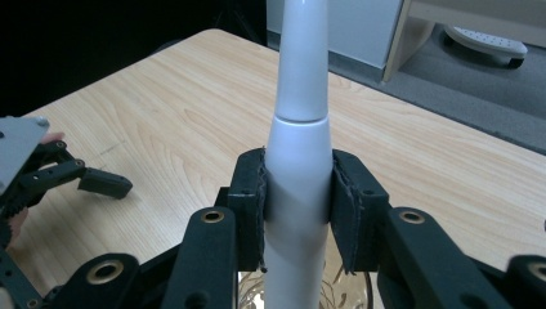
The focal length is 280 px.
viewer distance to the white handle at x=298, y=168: 0.08 m
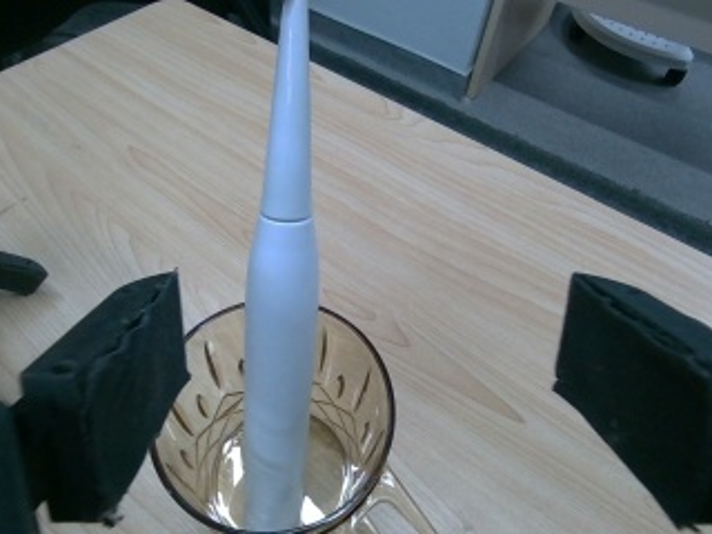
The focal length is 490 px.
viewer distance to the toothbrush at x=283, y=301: 0.15 m
